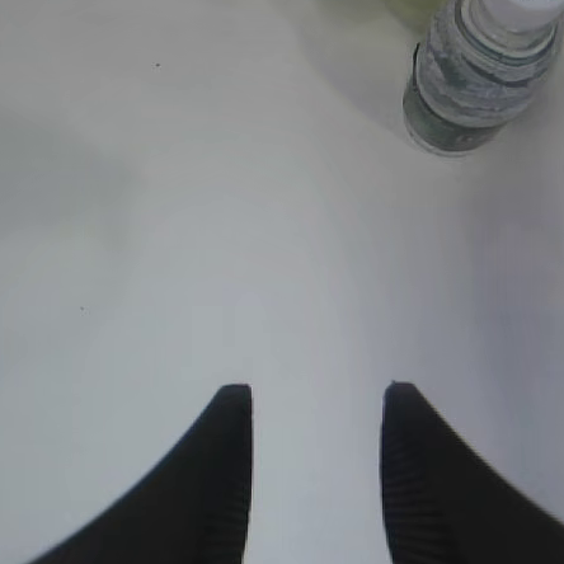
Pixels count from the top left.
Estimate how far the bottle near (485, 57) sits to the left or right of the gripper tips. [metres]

0.069 metres right, roughly.

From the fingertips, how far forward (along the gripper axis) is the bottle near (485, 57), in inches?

6.5 inches from the fingertips.

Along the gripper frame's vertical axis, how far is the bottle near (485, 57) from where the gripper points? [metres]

The gripper should go 0.063 metres up.

